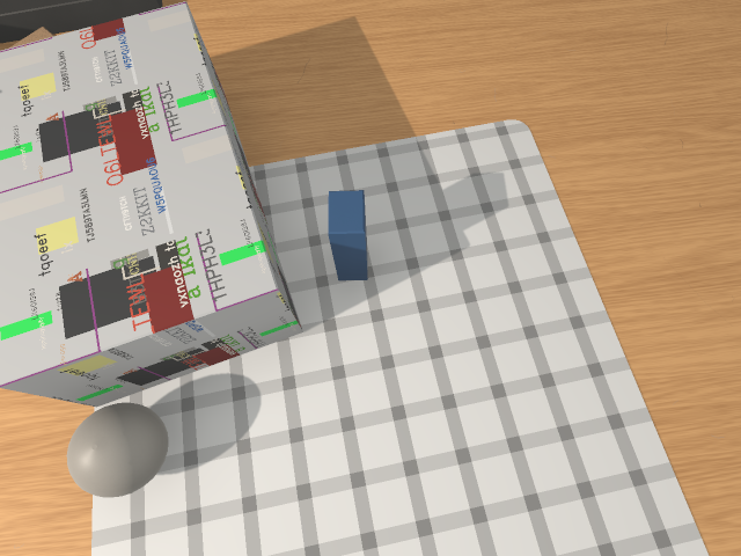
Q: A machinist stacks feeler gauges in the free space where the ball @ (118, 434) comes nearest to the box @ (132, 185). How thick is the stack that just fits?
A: around 9mm
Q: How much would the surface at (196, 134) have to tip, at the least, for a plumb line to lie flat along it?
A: around 90 degrees
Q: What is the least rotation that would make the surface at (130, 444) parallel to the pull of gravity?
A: around 52 degrees
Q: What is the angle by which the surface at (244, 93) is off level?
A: around 0 degrees
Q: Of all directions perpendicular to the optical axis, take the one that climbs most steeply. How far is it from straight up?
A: around 68 degrees
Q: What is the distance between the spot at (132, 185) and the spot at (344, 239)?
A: around 104mm
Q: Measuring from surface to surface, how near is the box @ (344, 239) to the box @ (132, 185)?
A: around 29mm
